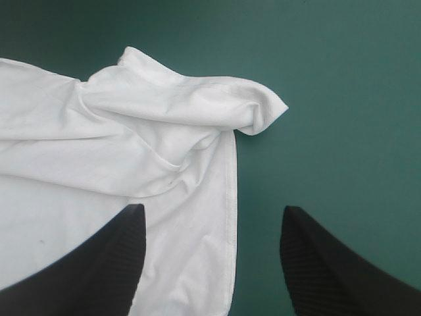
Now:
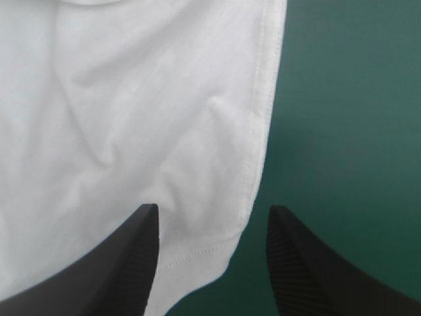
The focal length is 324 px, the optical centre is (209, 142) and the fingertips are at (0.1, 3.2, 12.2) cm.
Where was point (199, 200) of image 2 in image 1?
[201, 296]
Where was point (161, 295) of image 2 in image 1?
out of view
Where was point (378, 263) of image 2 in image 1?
out of view
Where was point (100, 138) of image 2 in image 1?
[148, 260]
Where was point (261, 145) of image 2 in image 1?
[232, 260]
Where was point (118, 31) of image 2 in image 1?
[157, 209]
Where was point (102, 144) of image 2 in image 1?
[148, 265]
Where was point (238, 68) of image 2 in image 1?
[217, 220]
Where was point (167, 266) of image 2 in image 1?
out of view
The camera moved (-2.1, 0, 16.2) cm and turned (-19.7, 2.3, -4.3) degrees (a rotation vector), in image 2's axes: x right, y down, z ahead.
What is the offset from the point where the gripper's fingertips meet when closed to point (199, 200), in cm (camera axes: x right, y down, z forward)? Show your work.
Match in image 1: (201, 296)
Lens distortion: small, but the shift is too small to rely on once the turn is undone
Estimated depth ≈ 16.7 cm
Right of the camera = (x - centre x) * depth / focal length = (199 - 209) * 16.7 / 324 = -0.5 cm
Down from the camera = (y - centre y) * depth / focal length = (200 - 142) * 16.7 / 324 = 3.0 cm
From the fingertips = (right, down, depth) - fingertips = (-0.5, 3.0, 16.7) - (0.1, 3.2, 12.2) = (-0.6, -0.2, 4.5) cm
Would closing now pinch that exact spot? no
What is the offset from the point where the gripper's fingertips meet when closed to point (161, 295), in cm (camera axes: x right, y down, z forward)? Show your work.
Match in image 1: out of view, so can't triangulate
Estimated depth ≈ 18.0 cm
Right of the camera = (x - centre x) * depth / focal length = (161 - 209) * 18.0 / 324 = -2.7 cm
Down from the camera = (y - centre y) * depth / focal length = (295 - 142) * 18.0 / 324 = 8.5 cm
From the fingertips = (right, down, depth) - fingertips = (-2.7, 8.5, 18.0) - (0.1, 3.2, 12.2) = (-2.8, 5.3, 5.8) cm
Would closing now pinch that exact spot? no
